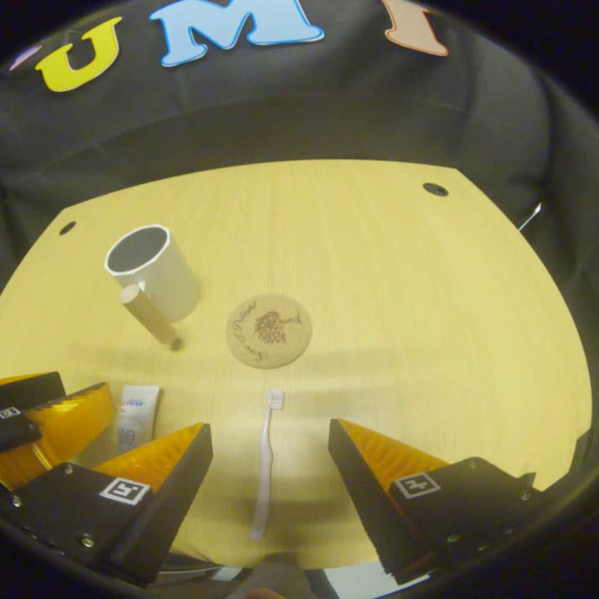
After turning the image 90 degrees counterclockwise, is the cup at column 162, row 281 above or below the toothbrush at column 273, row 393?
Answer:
Below
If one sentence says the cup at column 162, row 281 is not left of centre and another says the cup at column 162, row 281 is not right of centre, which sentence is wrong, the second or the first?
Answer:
The first
